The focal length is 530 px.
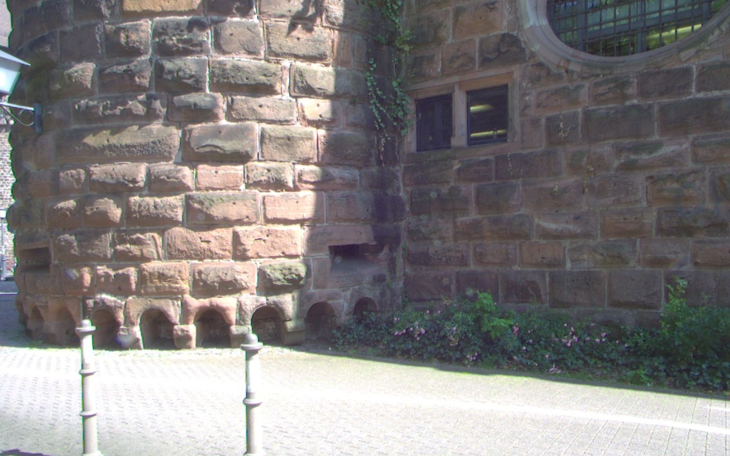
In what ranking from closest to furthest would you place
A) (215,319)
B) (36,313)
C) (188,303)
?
(188,303) → (215,319) → (36,313)

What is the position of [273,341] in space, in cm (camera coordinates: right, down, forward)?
(-128, 153, 736)

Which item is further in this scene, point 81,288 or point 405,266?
point 405,266

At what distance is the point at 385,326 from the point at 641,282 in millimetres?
3484

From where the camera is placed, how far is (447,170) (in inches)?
304

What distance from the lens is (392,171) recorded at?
7940mm

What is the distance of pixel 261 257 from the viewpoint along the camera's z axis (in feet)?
23.0

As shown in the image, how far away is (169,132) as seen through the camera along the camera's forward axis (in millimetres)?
6917

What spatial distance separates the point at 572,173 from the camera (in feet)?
22.2

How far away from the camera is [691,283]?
5.93m

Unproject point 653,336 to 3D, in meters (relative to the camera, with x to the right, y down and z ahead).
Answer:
(3.47, 1.25, 6.10)

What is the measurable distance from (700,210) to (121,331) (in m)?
7.29

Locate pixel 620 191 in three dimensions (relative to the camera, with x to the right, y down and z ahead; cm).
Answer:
(317, -44, 639)

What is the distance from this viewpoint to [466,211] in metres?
7.58

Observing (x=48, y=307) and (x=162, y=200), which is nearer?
(x=162, y=200)

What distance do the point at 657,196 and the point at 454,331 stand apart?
2.90 meters

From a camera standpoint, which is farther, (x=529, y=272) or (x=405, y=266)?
(x=405, y=266)

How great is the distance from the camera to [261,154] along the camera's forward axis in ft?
23.0

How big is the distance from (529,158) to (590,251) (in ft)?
4.64

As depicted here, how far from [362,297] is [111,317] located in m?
3.46

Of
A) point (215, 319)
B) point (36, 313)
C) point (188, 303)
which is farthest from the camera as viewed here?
point (36, 313)

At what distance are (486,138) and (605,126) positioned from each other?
1659 mm

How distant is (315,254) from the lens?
721cm
